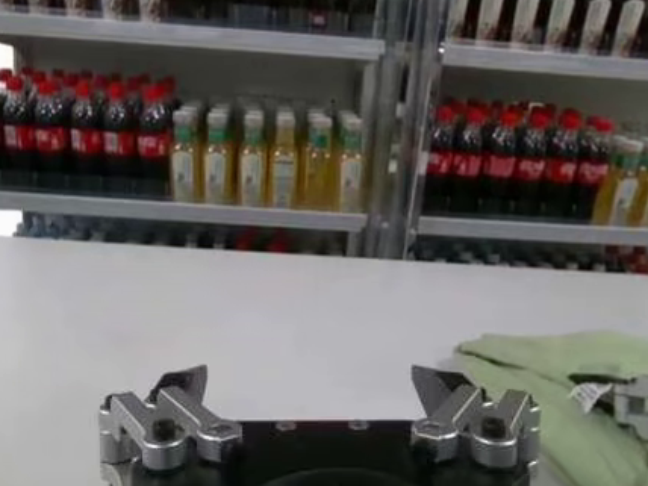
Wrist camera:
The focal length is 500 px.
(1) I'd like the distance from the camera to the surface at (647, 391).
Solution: Roughly 32.1 cm.
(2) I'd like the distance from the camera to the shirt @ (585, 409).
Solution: Roughly 35.1 cm.
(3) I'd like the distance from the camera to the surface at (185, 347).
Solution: Roughly 40.3 cm.
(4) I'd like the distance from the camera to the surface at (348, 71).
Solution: Roughly 136.9 cm.
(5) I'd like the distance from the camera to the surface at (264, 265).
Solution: Roughly 58.2 cm.
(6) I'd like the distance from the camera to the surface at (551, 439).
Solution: Roughly 33.2 cm.
